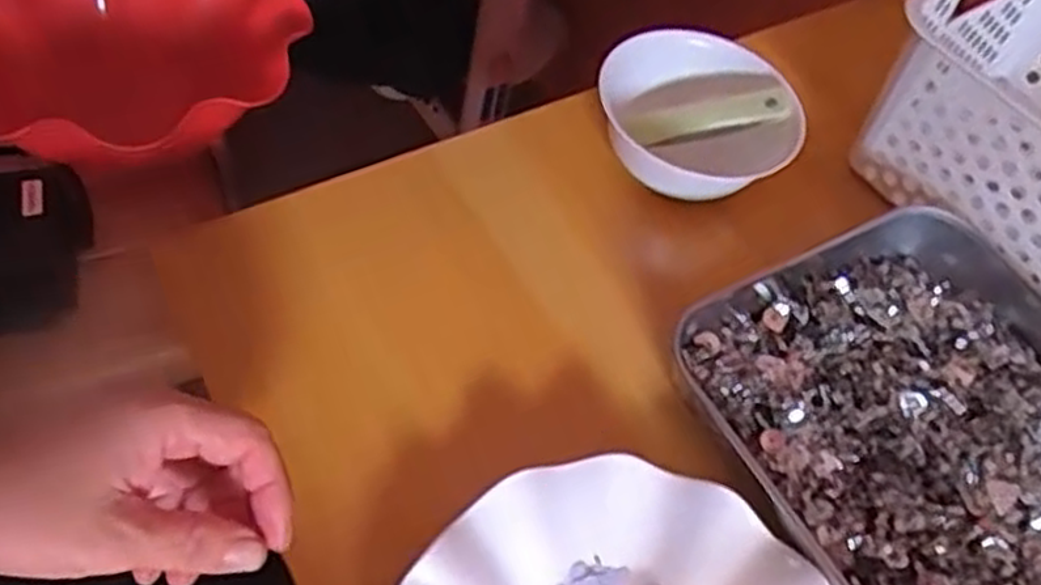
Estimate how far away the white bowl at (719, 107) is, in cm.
51.9
